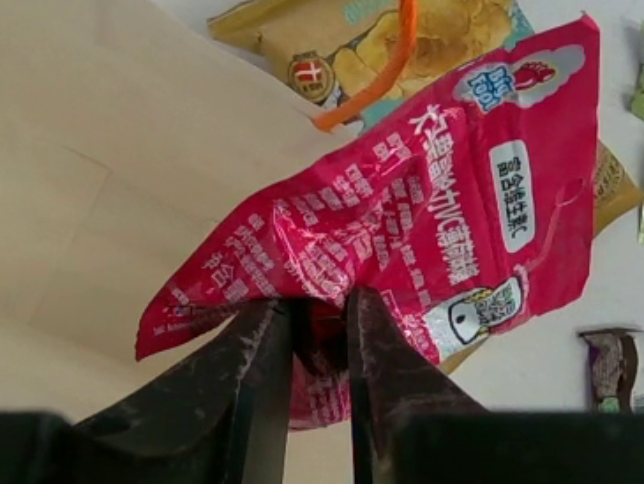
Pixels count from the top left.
[request] Identify whether the cream paper bag seen at 20,142 is left or right of the gripper in the image.
[reply] left
[request] The red packet seen at 456,207 is to the right of the end effector, true? Answer yes or no.
[reply] yes
[request] 10 in forward along the gripper axis — would that still leave it short of the cream paper bag seen at 20,142? Answer yes or no.
[reply] no
[request] Is the red packet seen at 456,207 still farther away than 1.1 in along the line the tool tip is pointing? Answer yes or no.
[reply] no
